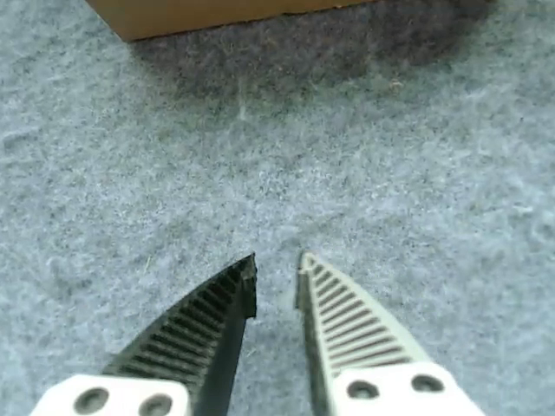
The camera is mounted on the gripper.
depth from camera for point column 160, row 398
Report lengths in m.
0.072 m
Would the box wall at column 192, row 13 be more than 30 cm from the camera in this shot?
No
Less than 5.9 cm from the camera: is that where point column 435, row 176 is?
No
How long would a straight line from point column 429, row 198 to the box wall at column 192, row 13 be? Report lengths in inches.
4.2 in
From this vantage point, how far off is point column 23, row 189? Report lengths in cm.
15.6 cm
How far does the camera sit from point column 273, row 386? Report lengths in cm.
13.5 cm
